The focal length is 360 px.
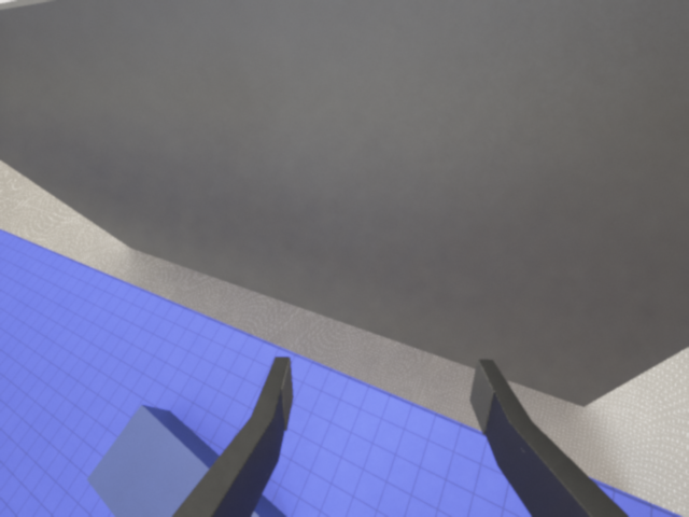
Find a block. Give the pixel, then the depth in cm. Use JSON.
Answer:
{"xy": [156, 467], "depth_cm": 18.8}

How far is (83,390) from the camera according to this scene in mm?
258

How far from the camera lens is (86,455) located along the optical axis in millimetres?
231

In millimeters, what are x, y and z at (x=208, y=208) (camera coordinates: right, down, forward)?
(-312, -115, 817)

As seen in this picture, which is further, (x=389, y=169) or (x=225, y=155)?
(x=225, y=155)

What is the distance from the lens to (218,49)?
1.247ft

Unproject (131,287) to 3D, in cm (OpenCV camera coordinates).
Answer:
(-17.8, 2.4, 29.7)

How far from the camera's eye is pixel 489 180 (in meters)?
0.381

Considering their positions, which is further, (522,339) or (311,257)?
(311,257)

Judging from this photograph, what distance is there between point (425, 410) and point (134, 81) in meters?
0.563

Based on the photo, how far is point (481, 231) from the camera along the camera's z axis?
1.520 feet

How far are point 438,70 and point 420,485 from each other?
298 millimetres

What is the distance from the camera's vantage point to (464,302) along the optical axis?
2.220 feet

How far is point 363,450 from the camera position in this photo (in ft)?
0.613

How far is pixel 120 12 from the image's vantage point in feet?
1.291

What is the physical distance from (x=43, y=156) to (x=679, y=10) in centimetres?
133.1

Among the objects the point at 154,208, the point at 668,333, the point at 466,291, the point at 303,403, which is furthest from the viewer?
the point at 154,208

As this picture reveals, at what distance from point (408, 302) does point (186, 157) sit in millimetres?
535
